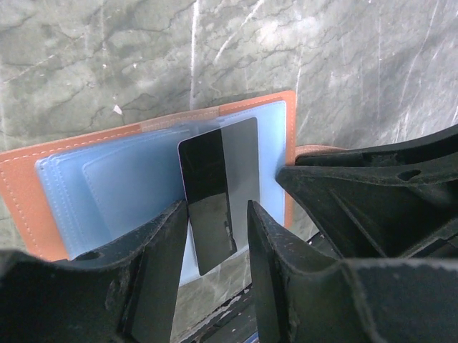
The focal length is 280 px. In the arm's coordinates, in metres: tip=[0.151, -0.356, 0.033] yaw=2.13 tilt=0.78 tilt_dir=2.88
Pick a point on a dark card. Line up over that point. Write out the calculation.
Dark card: pixel (215, 179)
Going straight down, the gripper lands at: (213, 196)
Gap right in the picture ≈ 0.002 m
Gap up in the picture ≈ 0.011 m
Picture right, in the arm's axes = (cos(yaw), sin(yaw)) = (cos(2.13), sin(2.13)) = (-0.531, 0.848)
Picture up, in the arm's axes = (-sin(yaw), cos(yaw)) = (-0.848, -0.531)
Move = gap right × picture right + gap up × picture up = 0.002 × (-0.531, 0.848) + 0.011 × (-0.848, -0.531) = (-0.010, -0.004) m
New position = tip + move = (0.151, -0.356) + (-0.010, -0.004) = (0.141, -0.360) m
Distance to move = √((-0.010)² + (-0.004)²) = 0.011 m
Lined up to begin with (within 0.02 m)? 0.011 < 0.02, so yes
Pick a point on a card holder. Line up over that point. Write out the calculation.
Card holder: pixel (129, 186)
Going straight down, the gripper lands at: (213, 196)
Gap right in the picture ≈ -0.045 m
Gap up in the picture ≈ 0.016 m
Picture right, in the arm's axes = (cos(yaw), sin(yaw)) = (cos(2.13), sin(2.13)) = (-0.531, 0.848)
Picture up, in the arm's axes = (-sin(yaw), cos(yaw)) = (-0.848, -0.531)
Move = gap right × picture right + gap up × picture up = -0.045 × (-0.531, 0.848) + 0.016 × (-0.848, -0.531) = (0.010, -0.047) m
New position = tip + move = (0.151, -0.356) + (0.010, -0.047) = (0.161, -0.403) m
Distance to move = √(0.010² + (-0.047)²) = 0.048 m
Lined up to begin with (within 0.02 m)? 0.048 ≥ 0.02, so no
